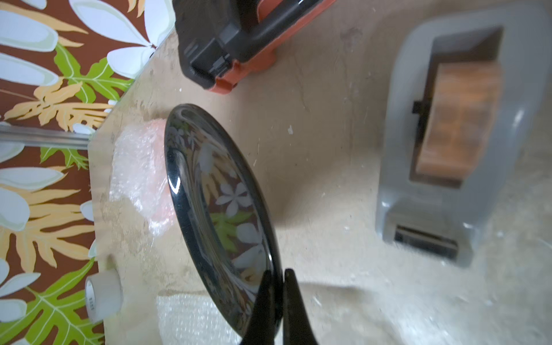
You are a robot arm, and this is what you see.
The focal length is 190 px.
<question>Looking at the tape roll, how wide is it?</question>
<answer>8.3 cm</answer>
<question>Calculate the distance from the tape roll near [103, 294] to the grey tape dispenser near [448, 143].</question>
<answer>63.5 cm</answer>
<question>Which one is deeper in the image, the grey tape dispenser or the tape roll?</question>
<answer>The tape roll</answer>
